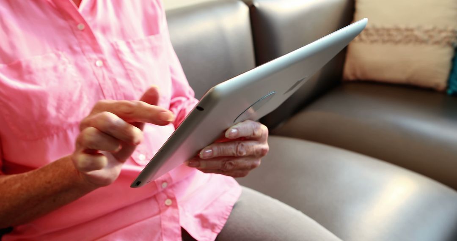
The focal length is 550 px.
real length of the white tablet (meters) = 0.270
